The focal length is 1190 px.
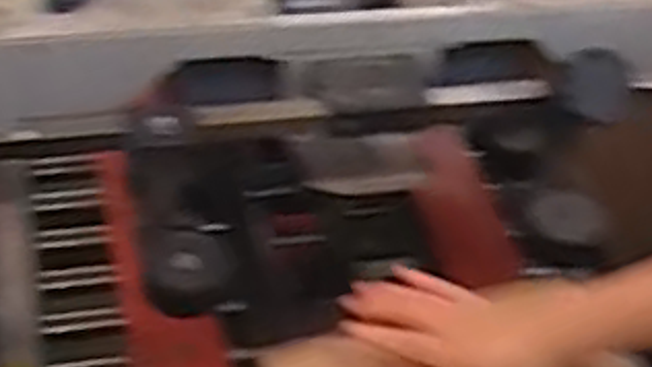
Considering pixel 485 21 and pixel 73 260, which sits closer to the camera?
pixel 485 21

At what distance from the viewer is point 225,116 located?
978 millimetres

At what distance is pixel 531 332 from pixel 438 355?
0.07 meters

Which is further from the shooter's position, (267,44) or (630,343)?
(267,44)

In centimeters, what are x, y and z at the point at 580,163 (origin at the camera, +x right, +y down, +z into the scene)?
(33.4, -2.6, 156.1)

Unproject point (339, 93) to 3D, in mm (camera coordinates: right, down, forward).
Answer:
(11, -75, 999)

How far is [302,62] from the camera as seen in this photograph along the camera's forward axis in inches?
40.31

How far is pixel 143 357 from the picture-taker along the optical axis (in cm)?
128.6

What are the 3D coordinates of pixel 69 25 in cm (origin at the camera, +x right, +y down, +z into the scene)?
(-20.7, -12.7, 95.9)

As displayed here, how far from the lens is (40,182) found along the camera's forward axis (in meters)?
1.48

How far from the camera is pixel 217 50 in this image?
1007mm

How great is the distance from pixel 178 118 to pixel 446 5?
0.868 feet

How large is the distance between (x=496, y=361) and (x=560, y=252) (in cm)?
20.1

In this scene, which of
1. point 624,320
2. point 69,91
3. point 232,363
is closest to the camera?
point 624,320

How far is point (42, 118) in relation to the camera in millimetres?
995

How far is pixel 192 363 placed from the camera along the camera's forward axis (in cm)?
124.8

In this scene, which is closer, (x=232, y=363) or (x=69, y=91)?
(x=69, y=91)

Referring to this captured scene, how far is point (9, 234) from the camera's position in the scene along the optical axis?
144.3cm

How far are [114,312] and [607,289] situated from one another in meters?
0.66

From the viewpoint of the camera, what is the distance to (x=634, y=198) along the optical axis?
1.59 metres

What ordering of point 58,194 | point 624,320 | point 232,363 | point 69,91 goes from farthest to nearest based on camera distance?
point 58,194 > point 232,363 > point 69,91 > point 624,320

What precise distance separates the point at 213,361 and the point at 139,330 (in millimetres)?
111

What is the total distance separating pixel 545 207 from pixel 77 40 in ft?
1.45
